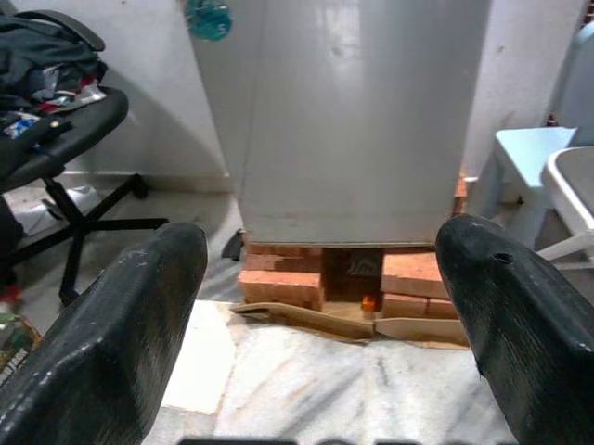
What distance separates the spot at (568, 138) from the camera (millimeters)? about 693 mm
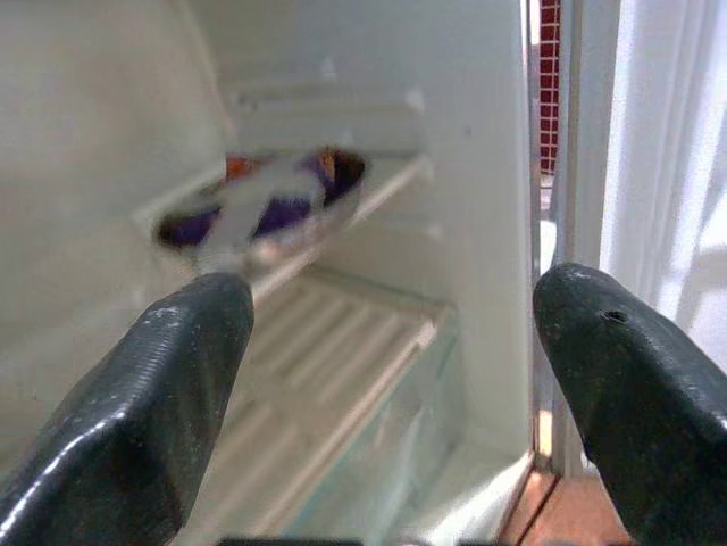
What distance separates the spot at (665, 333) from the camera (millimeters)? about 67 mm
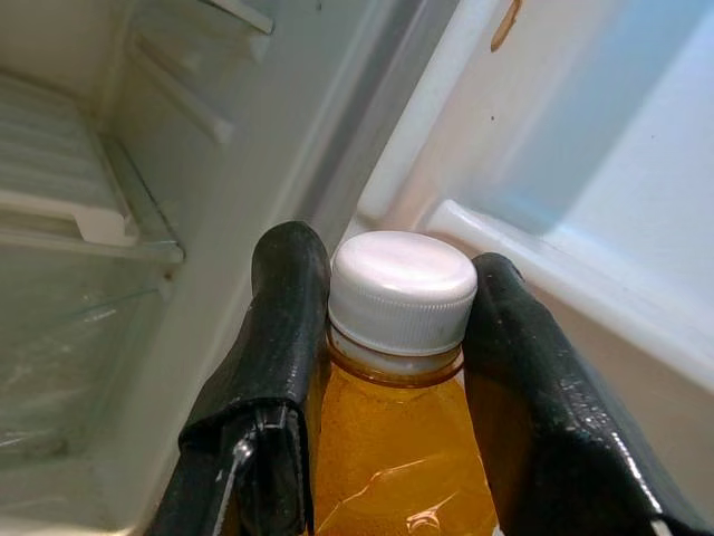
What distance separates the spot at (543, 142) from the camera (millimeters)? about 168 mm
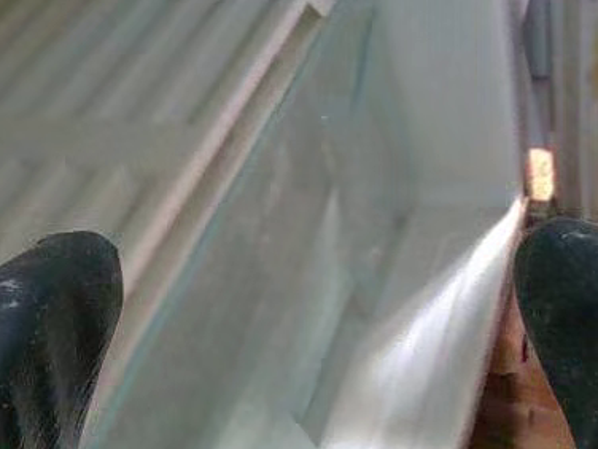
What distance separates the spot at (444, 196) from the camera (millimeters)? about 524 mm
